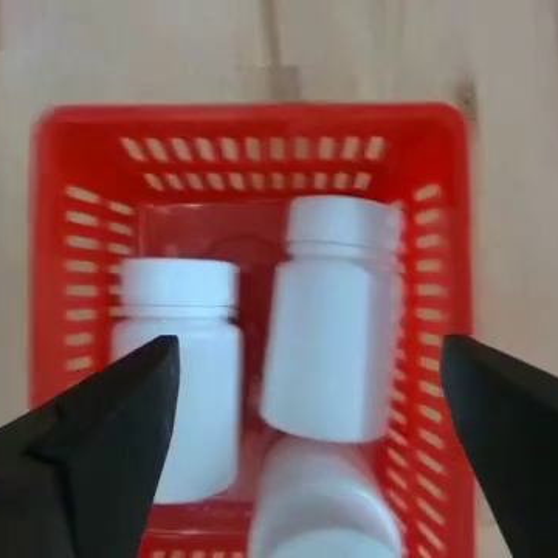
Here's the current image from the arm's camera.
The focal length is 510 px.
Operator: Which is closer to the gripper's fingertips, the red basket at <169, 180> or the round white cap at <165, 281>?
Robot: The round white cap
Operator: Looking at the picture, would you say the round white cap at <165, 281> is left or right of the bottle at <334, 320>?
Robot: Left
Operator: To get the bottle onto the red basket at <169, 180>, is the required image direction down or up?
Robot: Up
